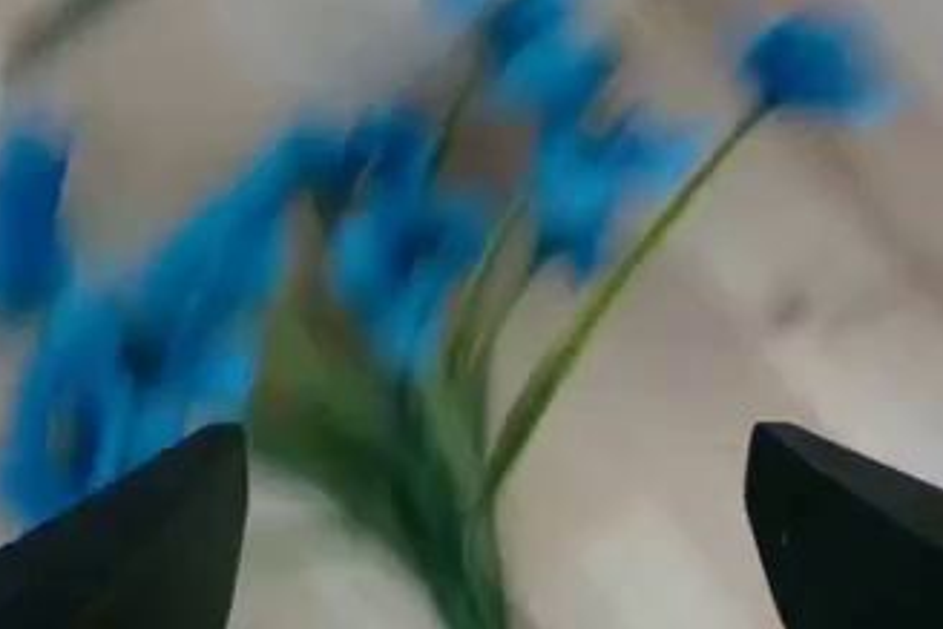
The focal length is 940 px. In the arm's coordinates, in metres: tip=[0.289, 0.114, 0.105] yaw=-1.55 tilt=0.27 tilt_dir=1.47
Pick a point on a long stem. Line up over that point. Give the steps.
Long stem: at (567, 348)
Where the gripper would land: (613, 241)
Offset right in the picture ≈ -0.010 m
Offset up in the picture ≈ -0.026 m
Picture right, in the arm's axes = (cos(yaw), sin(yaw)) = (cos(-1.55), sin(-1.55)) = (0.021, -1.000)
Picture up, in the arm's axes = (-sin(yaw), cos(yaw)) = (1.000, 0.021)
Move = offset right × picture right + offset up × picture up = -0.010 × (0.021, -1.000) + (-0.026) × (1.000, 0.021) = (-0.026, 0.009) m
Goal = tip + move = (0.289, 0.114) + (-0.026, 0.009) = (0.263, 0.123) m
Length of the move = √((-0.026)² + 0.009²) = 0.028 m
Already lined up (within 0.02 m)? 0.028 ≥ 0.02, so no
